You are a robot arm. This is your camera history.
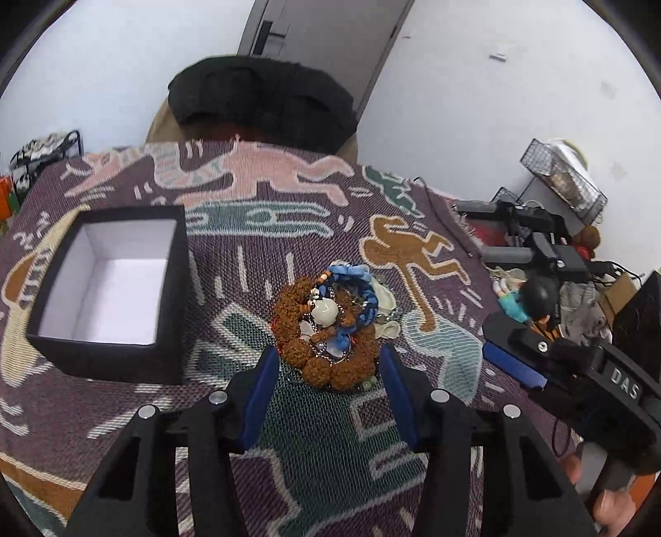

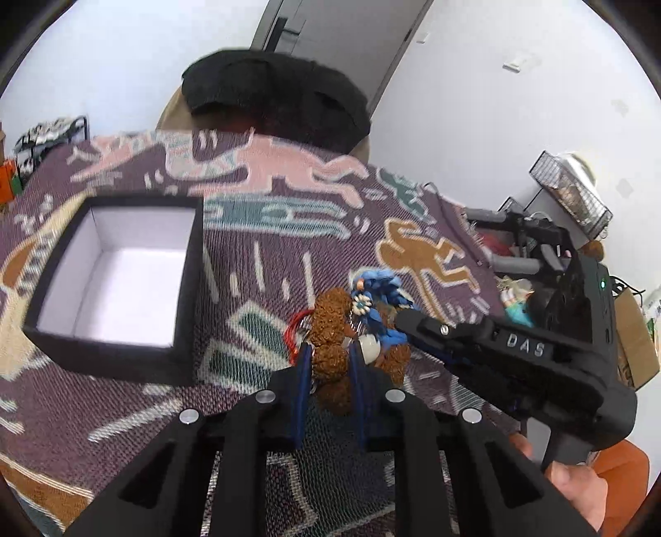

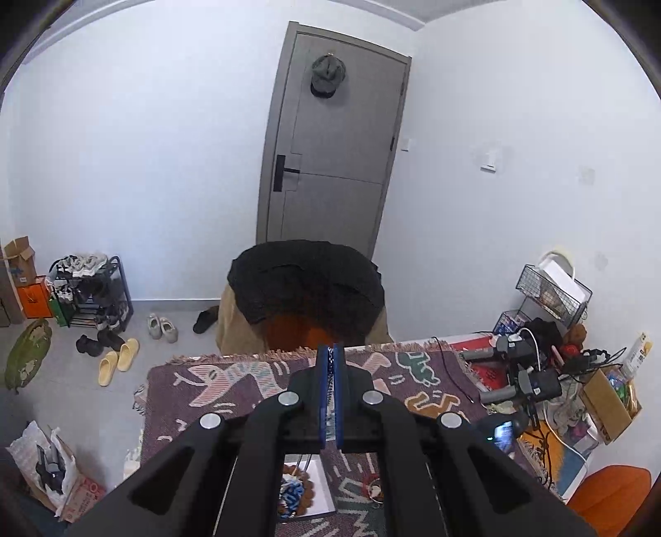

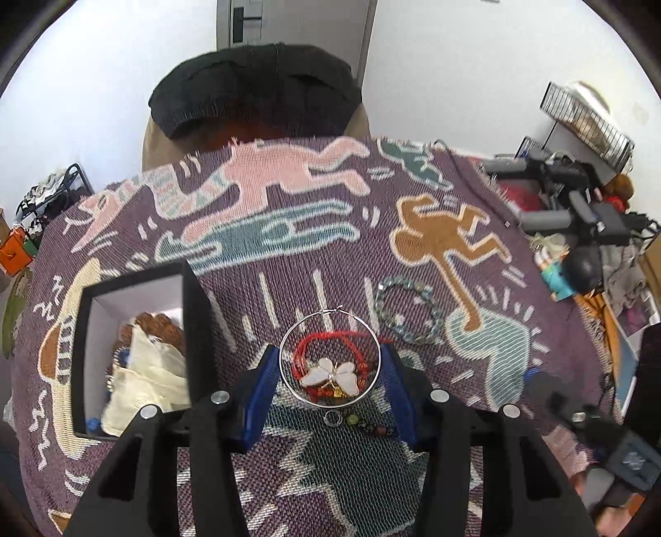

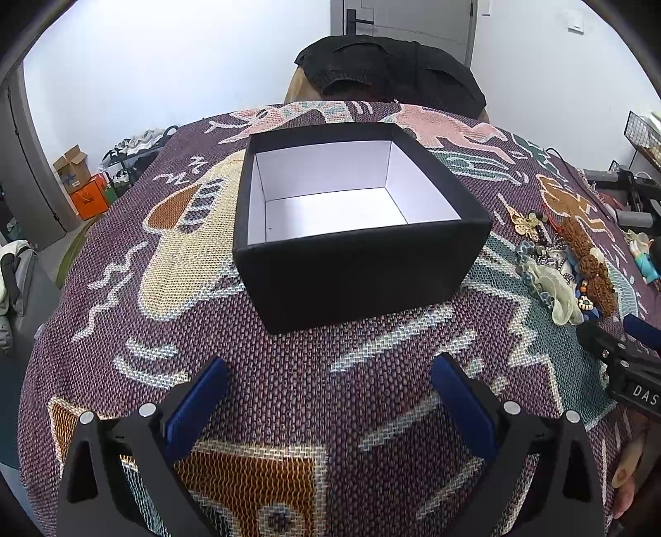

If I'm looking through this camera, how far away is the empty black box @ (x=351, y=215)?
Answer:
About 17.9 cm
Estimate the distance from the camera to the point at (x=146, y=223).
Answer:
About 18.2 cm
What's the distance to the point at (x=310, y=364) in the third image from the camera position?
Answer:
About 54.9 cm
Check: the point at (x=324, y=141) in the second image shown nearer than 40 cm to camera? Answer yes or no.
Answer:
No
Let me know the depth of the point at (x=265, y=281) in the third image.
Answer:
About 67.3 cm
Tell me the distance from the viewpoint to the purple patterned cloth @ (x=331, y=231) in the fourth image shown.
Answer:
About 25.9 cm
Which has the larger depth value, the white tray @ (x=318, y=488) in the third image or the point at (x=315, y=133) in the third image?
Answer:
The point at (x=315, y=133) in the third image
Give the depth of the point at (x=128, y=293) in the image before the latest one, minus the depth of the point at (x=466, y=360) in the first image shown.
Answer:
-8.0 cm
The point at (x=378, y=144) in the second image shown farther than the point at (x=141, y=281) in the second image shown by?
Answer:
About 125.0 cm
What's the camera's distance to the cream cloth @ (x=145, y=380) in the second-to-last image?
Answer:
About 12.4 cm
